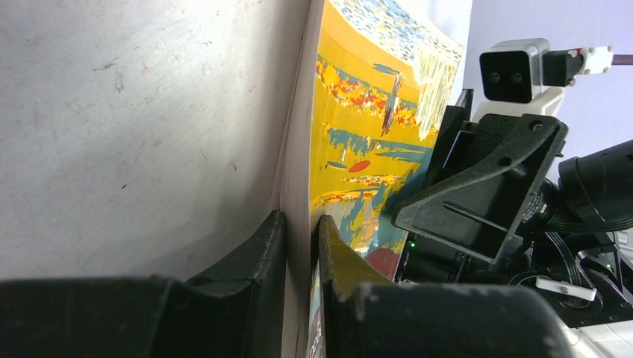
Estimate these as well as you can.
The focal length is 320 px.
measured depth of point (245, 275): 3.1 in
measured depth of point (483, 132): 9.5 in
measured depth of point (113, 303): 1.3 in
measured depth of point (542, 119): 7.9 in
